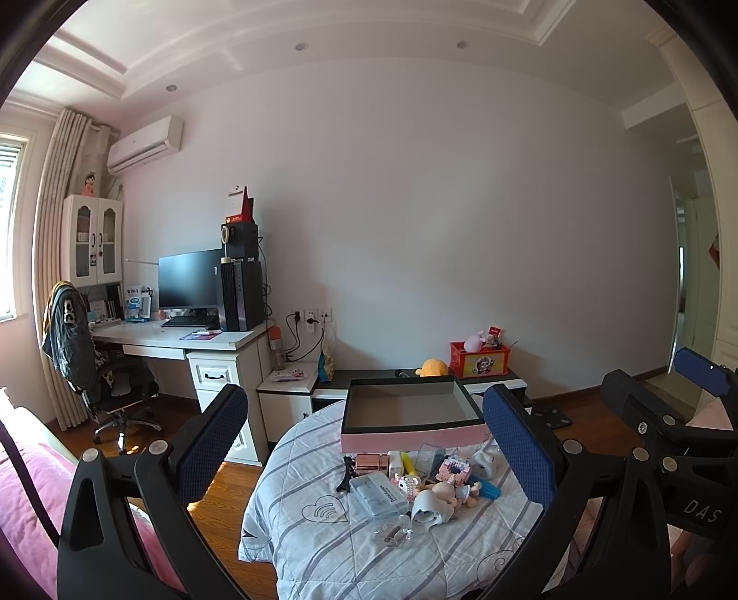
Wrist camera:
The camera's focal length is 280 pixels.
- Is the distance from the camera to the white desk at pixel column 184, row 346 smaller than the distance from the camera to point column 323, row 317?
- yes
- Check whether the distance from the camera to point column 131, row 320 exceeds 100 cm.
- yes
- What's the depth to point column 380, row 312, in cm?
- 171.8 cm
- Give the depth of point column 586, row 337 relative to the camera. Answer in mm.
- 1690 mm
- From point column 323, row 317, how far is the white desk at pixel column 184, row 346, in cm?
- 84.0 cm
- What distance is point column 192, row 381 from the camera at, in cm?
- 185.7 cm
